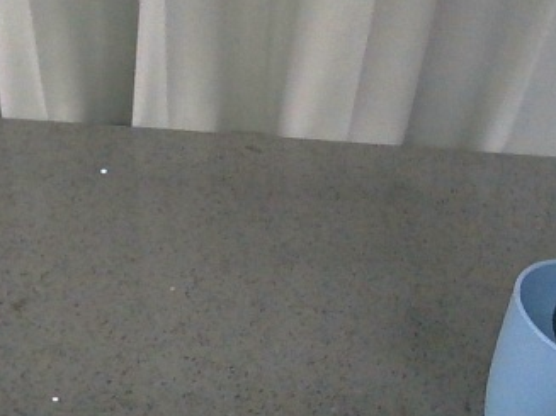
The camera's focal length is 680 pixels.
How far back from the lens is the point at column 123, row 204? 55.9 cm
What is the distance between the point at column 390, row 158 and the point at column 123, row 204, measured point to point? 25.8 cm
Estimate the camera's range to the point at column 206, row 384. 42.0 cm
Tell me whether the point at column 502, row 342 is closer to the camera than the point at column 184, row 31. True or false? true
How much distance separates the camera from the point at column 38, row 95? 62.9 cm
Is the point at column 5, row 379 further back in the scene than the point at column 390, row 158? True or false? false
